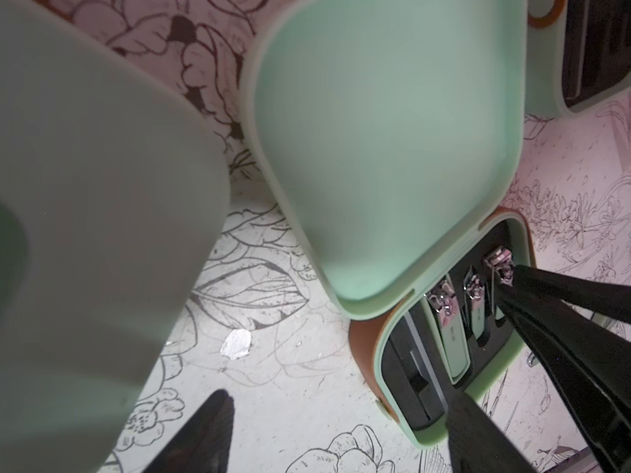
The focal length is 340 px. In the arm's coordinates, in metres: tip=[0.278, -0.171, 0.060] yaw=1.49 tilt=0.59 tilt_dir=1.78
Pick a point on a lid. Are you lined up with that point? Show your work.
Lid: pixel (383, 80)
Spot straight below the gripper: (278, 323)
Error right in the picture ≈ 0.037 m
Error up in the picture ≈ 0.085 m
Picture right, in the arm's axes = (cos(yaw), sin(yaw)) = (cos(1.49), sin(1.49)) = (0.081, 0.997)
Picture up, in the arm's axes = (-sin(yaw), cos(yaw)) = (-0.997, 0.081)
Move = error right × picture right + error up × picture up = 0.037 × (0.081, 0.997) + 0.085 × (-0.997, 0.081) = (-0.082, 0.044) m
New position = tip + move = (0.278, -0.171) + (-0.082, 0.044) = (0.196, -0.127) m
Length of the move = √((-0.082)² + 0.044²) = 0.093 m
Lined up (within 0.02 m)? 0.093 ≥ 0.02, so no
